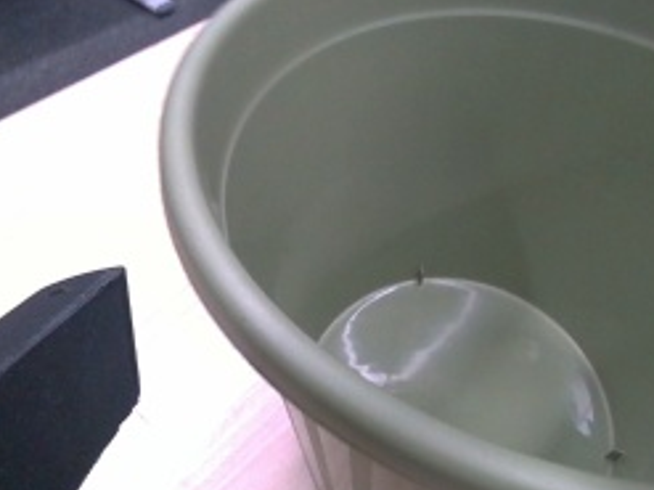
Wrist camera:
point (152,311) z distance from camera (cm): 35
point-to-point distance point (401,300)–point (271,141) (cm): 10
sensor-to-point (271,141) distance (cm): 21
